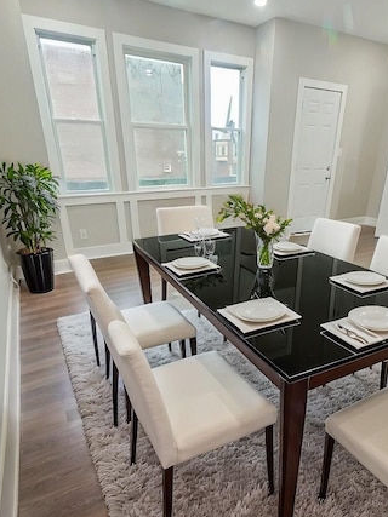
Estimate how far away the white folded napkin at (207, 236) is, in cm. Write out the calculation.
Endpoints: (180, 237), (228, 233)
Real size ≈ 34.4 cm
Size in the image = √((228 − 180)² + (237 − 233)²) = 48 px
Focal length ≈ 310 px
Depth = focal length × real size ÷ size in the image = 310 × 34.4 ÷ 48 = 222.2 cm
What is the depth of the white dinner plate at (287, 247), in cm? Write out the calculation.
Endpoints: (273, 247), (305, 247)
Real size ≈ 20.2 cm
Size in the image = 305 − 273 = 32 px
Depth = focal length × real size ÷ size in the image = 310 × 20.2 ÷ 32 = 195.7 cm
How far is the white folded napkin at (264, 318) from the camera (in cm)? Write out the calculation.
Endpoints: (217, 309), (301, 317)
Real size ≈ 30.9 cm
Size in the image = √((301 − 217)² + (317 − 309)²) = 84 px
Depth = focal length × real size ÷ size in the image = 310 × 30.9 ÷ 84 = 114.0 cm
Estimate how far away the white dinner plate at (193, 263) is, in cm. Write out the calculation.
Endpoints: (171, 264), (210, 261)
Real size ≈ 20.9 cm
Size in the image = √((210 − 171)² + (264 − 261)²) = 39 px
Depth = focal length × real size ÷ size in the image = 310 × 20.9 ÷ 39 = 166.1 cm
